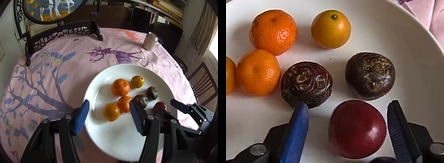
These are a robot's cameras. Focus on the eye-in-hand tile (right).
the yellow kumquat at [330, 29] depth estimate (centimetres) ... 18.9
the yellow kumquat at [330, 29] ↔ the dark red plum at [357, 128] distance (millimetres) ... 91
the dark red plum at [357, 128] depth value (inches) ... 5.0
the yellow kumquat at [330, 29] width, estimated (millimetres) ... 36
